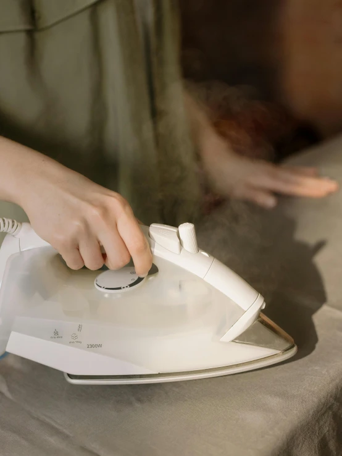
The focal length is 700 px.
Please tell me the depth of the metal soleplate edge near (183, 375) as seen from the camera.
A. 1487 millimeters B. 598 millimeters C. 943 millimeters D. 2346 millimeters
B.
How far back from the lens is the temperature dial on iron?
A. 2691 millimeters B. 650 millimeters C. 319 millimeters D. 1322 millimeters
B.
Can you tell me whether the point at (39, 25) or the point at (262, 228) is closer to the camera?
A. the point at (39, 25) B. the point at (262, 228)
A.
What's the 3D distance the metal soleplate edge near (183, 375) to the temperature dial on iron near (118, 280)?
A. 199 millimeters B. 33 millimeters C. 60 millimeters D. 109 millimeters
D.
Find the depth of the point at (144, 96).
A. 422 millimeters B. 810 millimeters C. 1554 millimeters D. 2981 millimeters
B.
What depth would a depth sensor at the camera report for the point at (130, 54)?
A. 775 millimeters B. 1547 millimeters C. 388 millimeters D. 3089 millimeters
A.
